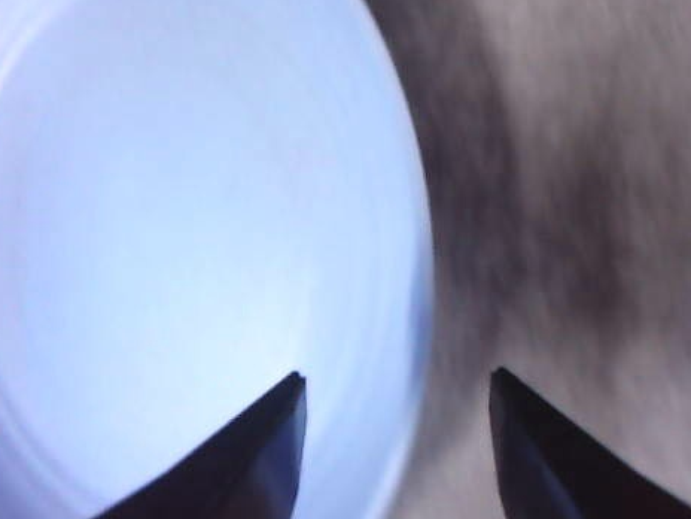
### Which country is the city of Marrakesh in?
Morocco

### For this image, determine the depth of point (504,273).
149 mm.

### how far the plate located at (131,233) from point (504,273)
112 mm.

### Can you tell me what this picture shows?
A blurry close-up of a pale blue, round dish on a brownish-grey surface, with two dark gripper fingers at the bottom edge.

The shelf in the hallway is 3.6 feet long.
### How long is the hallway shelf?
The hallway shelf is 3.6 feet long.

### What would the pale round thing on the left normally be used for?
Holding or serving food

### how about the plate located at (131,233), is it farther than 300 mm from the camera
No.

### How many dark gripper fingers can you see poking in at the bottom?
Two

